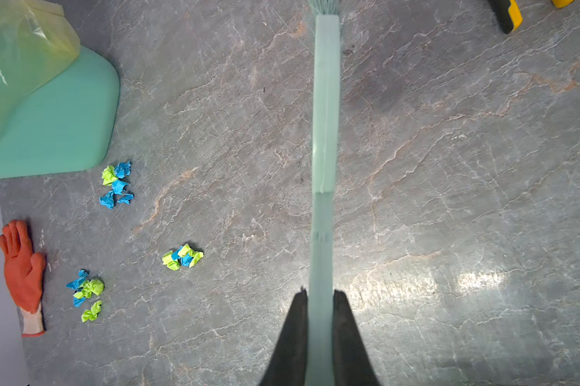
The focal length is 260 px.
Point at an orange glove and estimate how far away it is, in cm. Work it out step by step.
Position in the image: (25, 263)
Opposite edges: (15, 220), (38, 335)
Span in the image = √((38 - 15)² + (335 - 220)²) = 117 px
Real span ≈ 22.3 cm
Distance = focal length · real span / span in the image = 260 · 22.3 / 117 = 49.6 cm
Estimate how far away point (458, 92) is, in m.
0.241
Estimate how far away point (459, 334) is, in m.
0.245
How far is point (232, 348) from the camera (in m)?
0.346
